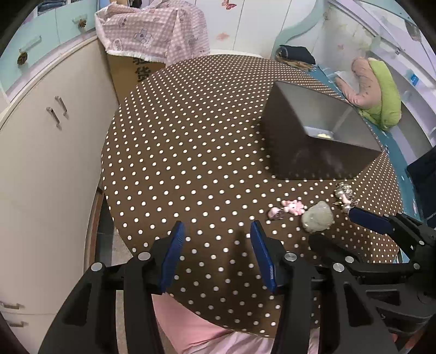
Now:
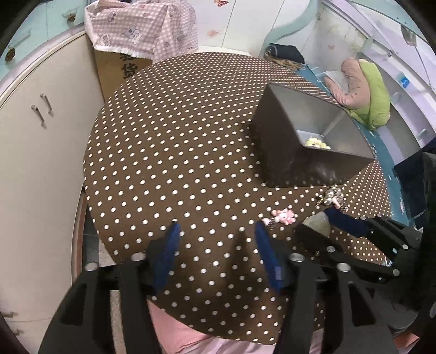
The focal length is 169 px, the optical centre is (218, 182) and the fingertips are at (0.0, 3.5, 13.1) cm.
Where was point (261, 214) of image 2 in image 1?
[271, 204]
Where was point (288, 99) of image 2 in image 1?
[295, 96]
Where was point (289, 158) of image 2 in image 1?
[296, 150]
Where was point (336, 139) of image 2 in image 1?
[344, 134]
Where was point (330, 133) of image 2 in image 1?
[339, 129]
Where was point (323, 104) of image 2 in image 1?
[330, 100]
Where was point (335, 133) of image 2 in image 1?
[344, 129]
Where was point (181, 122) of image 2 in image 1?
[195, 119]
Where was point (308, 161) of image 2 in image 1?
[316, 153]
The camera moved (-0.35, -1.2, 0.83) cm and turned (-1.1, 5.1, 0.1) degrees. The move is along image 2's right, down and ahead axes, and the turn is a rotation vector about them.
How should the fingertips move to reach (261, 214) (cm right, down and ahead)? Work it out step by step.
Match in image 1: (271, 204)
Lens distortion: small
Corrected for the turn = (271, 204) rotated by (1.1, -5.1, -0.1) degrees = (255, 200)
Shift in y = 200 - 214 = -14 px
Pixels from centre = 200 - 182 = 18 px
Depth = (focal length * move down - pixels from centre * move ahead) / shift = (169 * (-1.2) - 18 * 0.83) / (-14) = (-202.8 - 14.94) / (-14) = -217.74 / (-14) = 15.6 cm
Right of the camera = (x - centre x) * depth / focal length = (261 - 218) * 15.6 / 169 = 4.0 cm
Down from the camera = (y - centre y) * depth / focal length = (214 - 182) * 15.6 / 169 = 3.0 cm
From the fingertips = (right, down, depth) - fingertips = (4.0, 3.0, 15.6) - (0.0, 3.5, 13.1) = (4.0, -0.5, 2.5) cm
Between the fingers? no
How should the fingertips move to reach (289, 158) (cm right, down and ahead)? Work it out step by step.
Match in image 1: (296, 150)
Lens distortion: too large to triangulate
Depth: about 13.2 cm
Right of the camera: about 5.9 cm
Down from the camera: about -2.1 cm
From the fingertips = (right, down, depth) - fingertips = (5.9, -2.1, 13.2) - (0.0, 3.5, 13.1) = (5.9, -5.6, 0.1) cm
Between the fingers? no
